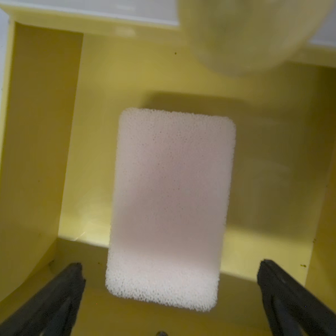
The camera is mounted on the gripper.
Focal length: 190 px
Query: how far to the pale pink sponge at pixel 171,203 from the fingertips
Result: 0.034m
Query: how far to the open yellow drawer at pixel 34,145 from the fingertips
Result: 0.102m
